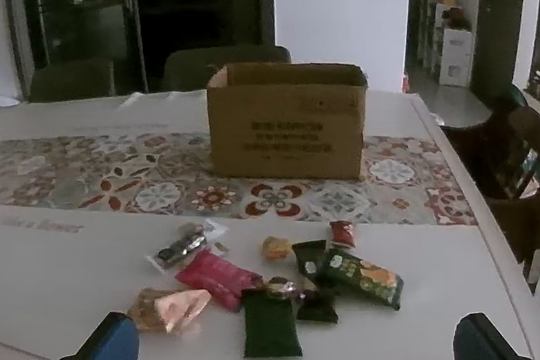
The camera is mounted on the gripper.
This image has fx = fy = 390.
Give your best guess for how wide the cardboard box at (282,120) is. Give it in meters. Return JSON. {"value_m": 0.228}
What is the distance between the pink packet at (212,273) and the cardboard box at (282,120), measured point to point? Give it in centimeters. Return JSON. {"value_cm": 25.2}
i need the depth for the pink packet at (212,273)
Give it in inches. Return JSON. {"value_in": 15.8}
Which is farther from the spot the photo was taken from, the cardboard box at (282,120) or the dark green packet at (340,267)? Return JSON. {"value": "cardboard box"}
